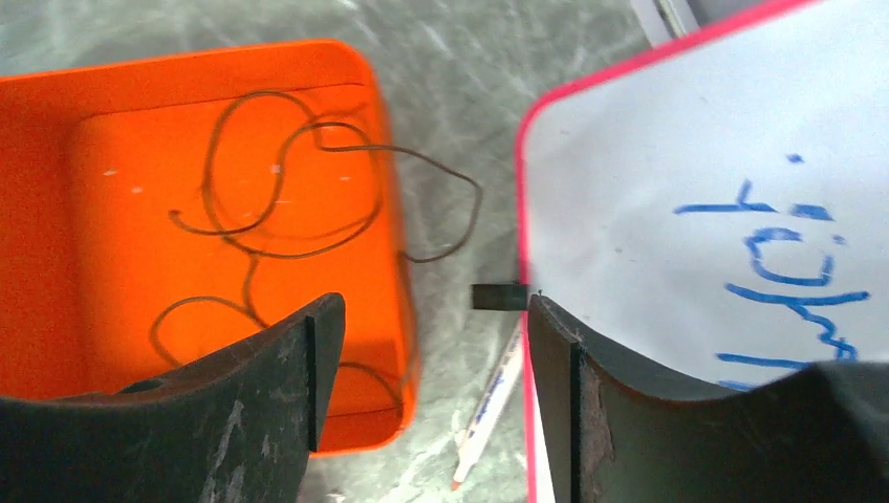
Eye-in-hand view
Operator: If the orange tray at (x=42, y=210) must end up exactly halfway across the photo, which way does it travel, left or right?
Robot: Right
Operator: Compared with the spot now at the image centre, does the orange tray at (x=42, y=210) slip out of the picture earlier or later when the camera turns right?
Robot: Earlier
